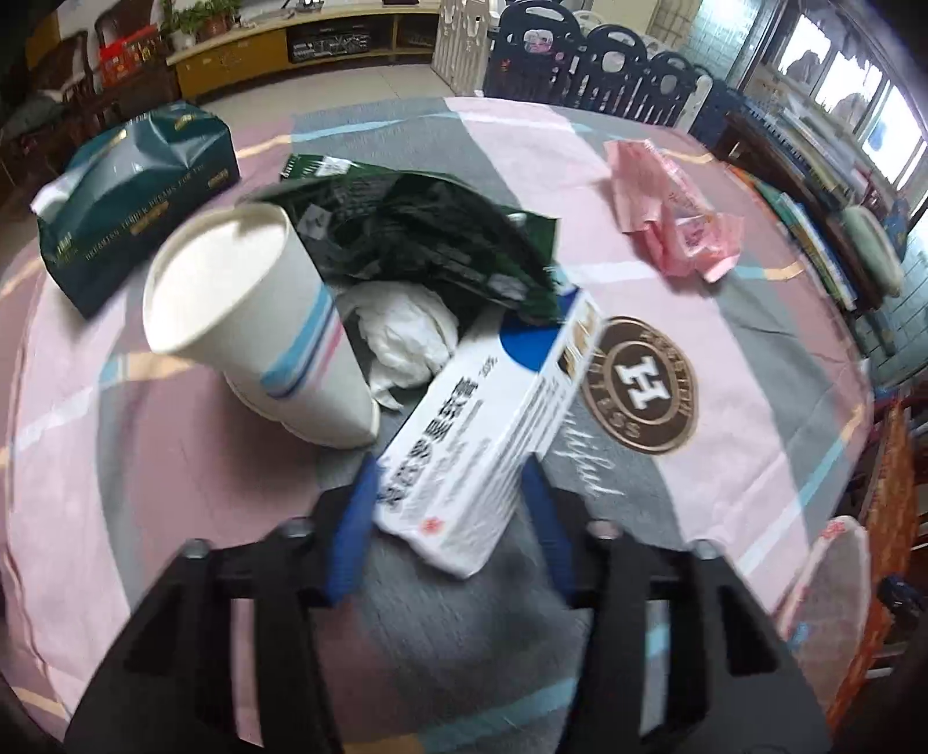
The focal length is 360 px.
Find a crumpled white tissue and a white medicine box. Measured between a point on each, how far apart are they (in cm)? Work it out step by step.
Crumpled white tissue: at (406, 337), depth ~ 13.4 cm
White medicine box: at (493, 418), depth ~ 12.9 cm
Offset in the image plane ~ 4.4 cm
Depth offset = 13.4 - 12.9 = 0.5 cm
Straight-line distance = sqrt(offset in the image plane**2 + depth offset**2) = sqrt(4.4**2 + 0.5**2) = 4.4 cm
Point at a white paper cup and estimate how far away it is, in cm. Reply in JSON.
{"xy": [256, 325], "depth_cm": 7.6}
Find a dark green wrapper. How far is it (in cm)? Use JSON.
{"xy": [418, 238], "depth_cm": 11.7}
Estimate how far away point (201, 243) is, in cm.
8.1
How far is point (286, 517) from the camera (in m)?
0.127
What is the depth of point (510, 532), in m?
0.136
